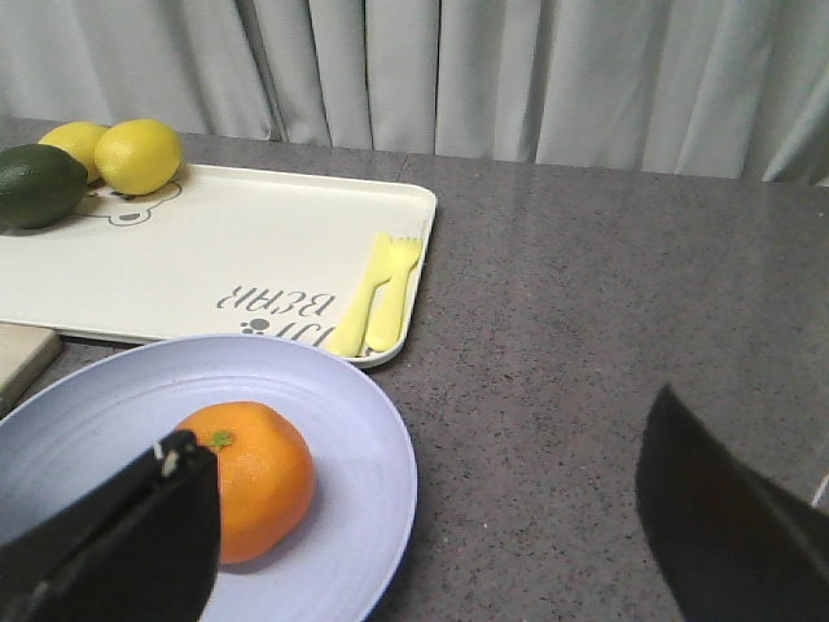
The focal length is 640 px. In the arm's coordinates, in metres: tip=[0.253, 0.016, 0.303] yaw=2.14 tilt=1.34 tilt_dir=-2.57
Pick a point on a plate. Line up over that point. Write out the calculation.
Plate: at (82, 428)
Where the gripper would land: below the picture
Error right in the picture ≈ -0.190 m
Error up in the picture ≈ 0.181 m
Picture right, in the arm's axes = (cos(yaw), sin(yaw)) = (cos(2.14), sin(2.14)) = (-0.539, 0.842)
Picture up, in the arm's axes = (-sin(yaw), cos(yaw)) = (-0.842, -0.539)
Move = error right × picture right + error up × picture up = -0.190 × (-0.539, 0.842) + 0.181 × (-0.842, -0.539) = (-0.050, -0.258) m
Target = tip + move = (0.253, 0.016) + (-0.050, -0.258) = (0.203, -0.242) m
Distance to move = √((-0.050)² + (-0.258)²) = 0.263 m
Lined up to begin with (within 0.02 m)? 0.263 ≥ 0.02, so no
